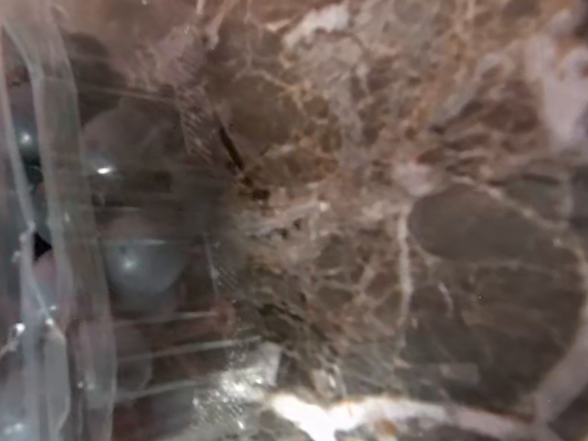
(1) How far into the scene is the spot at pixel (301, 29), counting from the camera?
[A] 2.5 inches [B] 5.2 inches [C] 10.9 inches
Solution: [B] 5.2 inches
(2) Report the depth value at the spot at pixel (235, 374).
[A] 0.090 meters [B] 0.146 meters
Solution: [B] 0.146 meters
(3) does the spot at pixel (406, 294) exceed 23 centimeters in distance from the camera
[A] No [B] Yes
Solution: [A] No
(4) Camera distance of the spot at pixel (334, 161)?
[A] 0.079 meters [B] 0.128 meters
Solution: [B] 0.128 meters
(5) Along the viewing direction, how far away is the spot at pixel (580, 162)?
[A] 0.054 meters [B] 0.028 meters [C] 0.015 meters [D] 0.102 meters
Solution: [D] 0.102 meters
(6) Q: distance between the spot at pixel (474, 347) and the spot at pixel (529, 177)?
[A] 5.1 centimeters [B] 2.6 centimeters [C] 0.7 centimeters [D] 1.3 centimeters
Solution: [B] 2.6 centimeters
